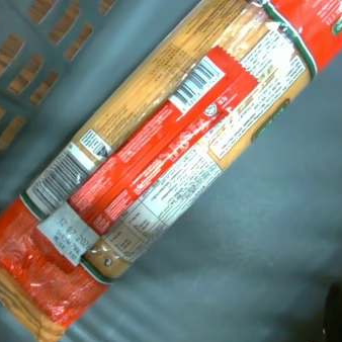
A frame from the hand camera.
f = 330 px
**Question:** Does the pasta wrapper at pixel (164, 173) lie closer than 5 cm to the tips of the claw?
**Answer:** nope

